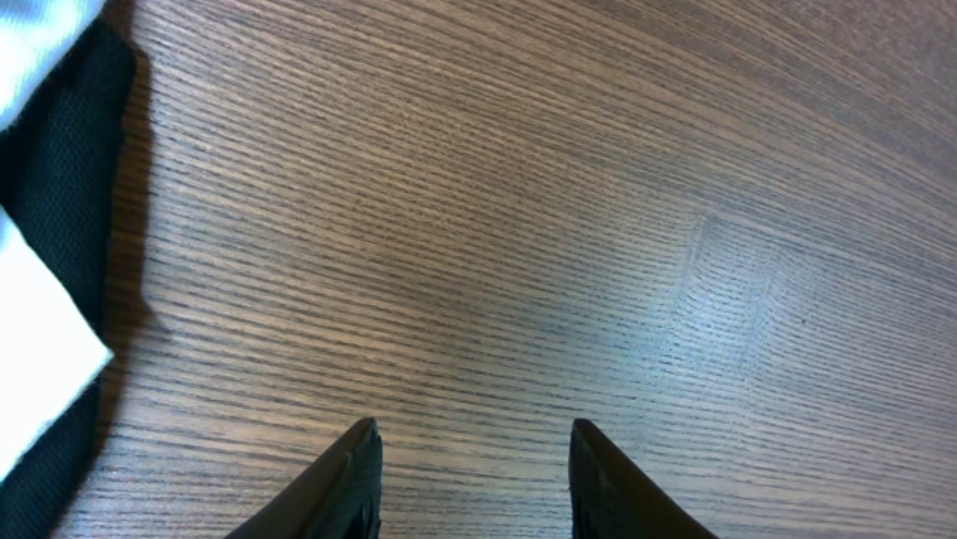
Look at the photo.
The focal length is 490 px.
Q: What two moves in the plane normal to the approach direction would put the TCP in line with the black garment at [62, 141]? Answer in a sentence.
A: It needs 3.0 in left and 2.1 in up.
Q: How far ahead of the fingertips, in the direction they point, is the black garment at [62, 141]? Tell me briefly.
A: About 0.8 in, forward only.
